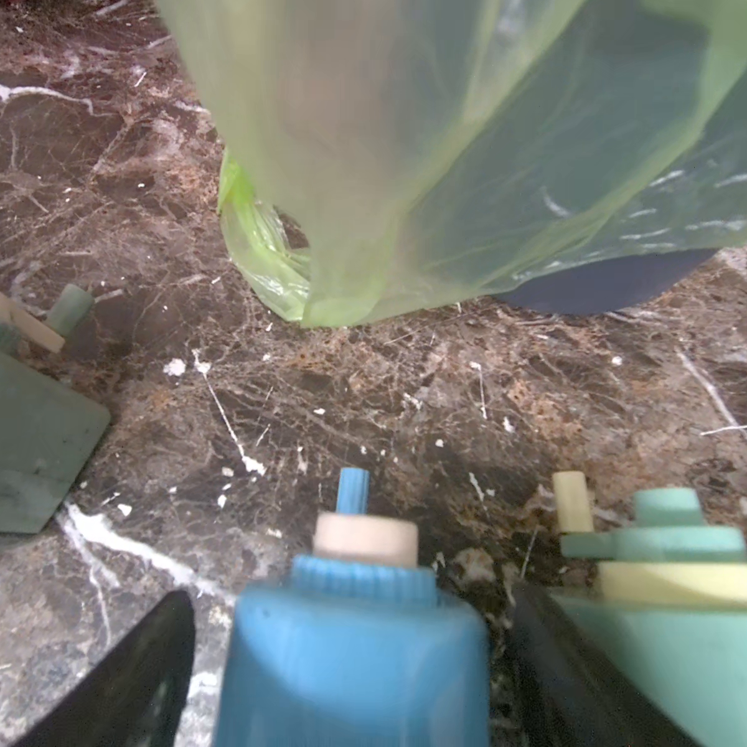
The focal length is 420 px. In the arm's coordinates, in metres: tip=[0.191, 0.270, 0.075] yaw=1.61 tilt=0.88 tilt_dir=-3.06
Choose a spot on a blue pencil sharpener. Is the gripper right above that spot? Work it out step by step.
Blue pencil sharpener: at (353, 652)
Going straight down, the gripper lands at: (356, 610)
Error right in the picture ≈ 0.001 m
Error up in the picture ≈ -0.004 m
Picture right, in the arm's axes = (cos(yaw), sin(yaw)) = (cos(1.61), sin(1.61)) = (-0.039, 0.999)
Picture up, in the arm's axes = (-sin(yaw), cos(yaw)) = (-0.999, -0.039)
Move = error right * picture right + error up * picture up = 0.001 * (-0.039, 0.999) + (-0.004) * (-0.999, -0.039) = (0.004, 0.001) m
Target = tip + move = (0.191, 0.270) + (0.004, 0.001) = (0.195, 0.271) m
Distance to move = sqrt(0.004^2 + 0.001^2) = 0.004 m
Lined up (within 0.02 m)? 0.004 < 0.02, so yes
